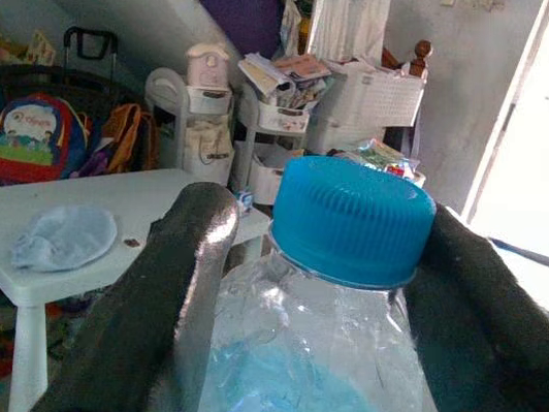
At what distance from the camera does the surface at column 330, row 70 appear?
1.50 m
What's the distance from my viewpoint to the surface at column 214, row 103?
1.45 m
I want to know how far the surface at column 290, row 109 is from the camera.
1.40 m
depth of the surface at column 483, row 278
0.07 m
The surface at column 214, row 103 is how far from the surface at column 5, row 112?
0.62 m
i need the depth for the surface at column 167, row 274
0.06 m
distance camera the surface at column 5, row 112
1.19 m
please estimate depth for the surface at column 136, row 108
1.29 m
